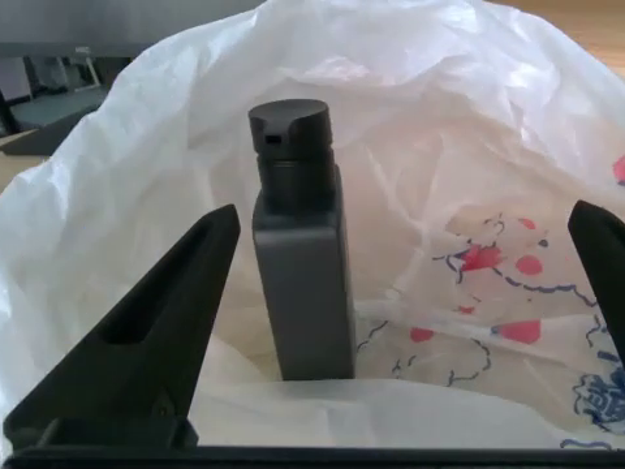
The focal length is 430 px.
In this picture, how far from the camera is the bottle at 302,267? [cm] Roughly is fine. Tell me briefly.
From the viewpoint of this photo, the bottle at 302,267 is 16cm away.
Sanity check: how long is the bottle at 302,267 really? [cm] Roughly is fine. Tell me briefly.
Based on the photo, the length of the bottle at 302,267 is estimated at 12cm.
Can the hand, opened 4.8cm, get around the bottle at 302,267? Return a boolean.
true
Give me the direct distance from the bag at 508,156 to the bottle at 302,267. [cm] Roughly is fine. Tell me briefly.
The straight-line distance between the bag at 508,156 and the bottle at 302,267 is 18cm.
